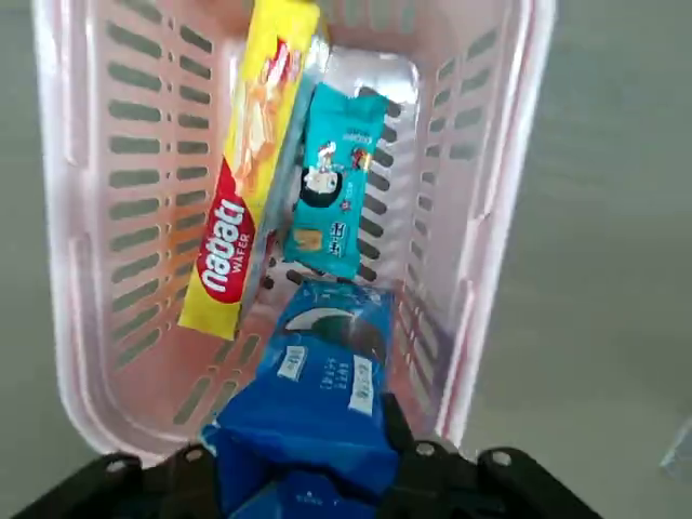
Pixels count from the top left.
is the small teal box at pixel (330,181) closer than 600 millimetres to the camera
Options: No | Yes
Yes
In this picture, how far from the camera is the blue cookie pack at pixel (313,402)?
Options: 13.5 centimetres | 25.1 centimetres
13.5 centimetres
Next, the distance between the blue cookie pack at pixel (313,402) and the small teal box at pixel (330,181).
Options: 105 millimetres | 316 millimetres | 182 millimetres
182 millimetres
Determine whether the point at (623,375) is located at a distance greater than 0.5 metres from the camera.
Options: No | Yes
No
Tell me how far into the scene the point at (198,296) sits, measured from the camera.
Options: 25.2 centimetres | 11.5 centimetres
25.2 centimetres
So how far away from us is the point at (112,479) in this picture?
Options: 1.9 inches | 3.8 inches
3.8 inches
